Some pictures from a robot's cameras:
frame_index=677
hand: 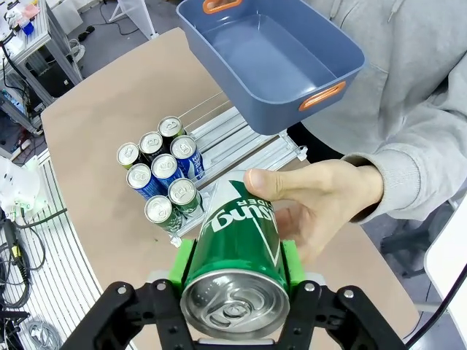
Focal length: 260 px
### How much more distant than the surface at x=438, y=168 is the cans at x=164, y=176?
22.8 cm

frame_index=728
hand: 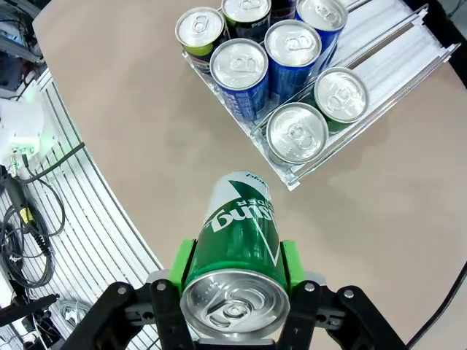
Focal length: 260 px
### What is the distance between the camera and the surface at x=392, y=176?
33.0 cm

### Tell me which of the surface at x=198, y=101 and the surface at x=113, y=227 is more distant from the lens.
the surface at x=113, y=227

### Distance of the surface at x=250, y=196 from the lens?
15.7 cm

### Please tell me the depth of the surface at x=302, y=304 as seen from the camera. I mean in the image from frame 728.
8.9 cm

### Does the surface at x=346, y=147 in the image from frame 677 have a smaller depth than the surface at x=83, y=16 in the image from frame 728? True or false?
false

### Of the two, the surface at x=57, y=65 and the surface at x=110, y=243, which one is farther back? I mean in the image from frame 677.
the surface at x=57, y=65

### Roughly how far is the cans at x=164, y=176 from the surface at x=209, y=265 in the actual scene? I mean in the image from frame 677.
40.3 cm

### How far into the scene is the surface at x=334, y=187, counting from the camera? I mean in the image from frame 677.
20.3 cm

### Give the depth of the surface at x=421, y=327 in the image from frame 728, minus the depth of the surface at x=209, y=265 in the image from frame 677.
22.4 cm

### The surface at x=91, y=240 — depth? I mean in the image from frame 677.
58.7 cm

